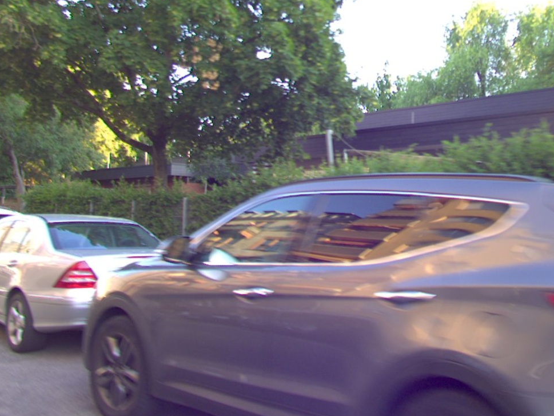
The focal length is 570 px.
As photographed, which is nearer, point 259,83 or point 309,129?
point 259,83

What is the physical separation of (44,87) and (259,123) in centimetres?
591

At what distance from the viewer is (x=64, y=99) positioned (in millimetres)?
16181

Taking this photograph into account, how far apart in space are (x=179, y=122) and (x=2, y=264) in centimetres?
922

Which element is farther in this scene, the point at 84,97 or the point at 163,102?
the point at 84,97

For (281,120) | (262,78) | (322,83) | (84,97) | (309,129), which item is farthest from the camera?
(84,97)

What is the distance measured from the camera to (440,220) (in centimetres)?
263

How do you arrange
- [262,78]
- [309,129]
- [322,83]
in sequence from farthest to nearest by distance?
[309,129] > [322,83] > [262,78]

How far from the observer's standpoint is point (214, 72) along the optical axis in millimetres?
12897

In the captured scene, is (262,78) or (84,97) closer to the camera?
(262,78)

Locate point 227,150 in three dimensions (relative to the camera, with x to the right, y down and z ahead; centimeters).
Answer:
(-136, -163, 1676)

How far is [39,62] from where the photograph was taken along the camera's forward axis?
14.1m

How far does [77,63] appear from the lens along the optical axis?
1918 centimetres

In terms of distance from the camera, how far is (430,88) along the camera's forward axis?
1784 inches

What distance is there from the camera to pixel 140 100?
13565mm

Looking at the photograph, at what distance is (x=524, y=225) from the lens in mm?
2331

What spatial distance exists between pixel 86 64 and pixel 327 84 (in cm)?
733

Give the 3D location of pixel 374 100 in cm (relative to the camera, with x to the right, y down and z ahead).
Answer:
(215, -230, 1226)

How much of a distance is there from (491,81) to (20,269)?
142 feet

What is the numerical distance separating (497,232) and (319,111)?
1171 centimetres

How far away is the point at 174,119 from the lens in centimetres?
1677

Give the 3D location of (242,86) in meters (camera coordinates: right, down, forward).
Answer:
(-0.74, -2.69, 13.21)

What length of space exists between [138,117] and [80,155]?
2368 centimetres
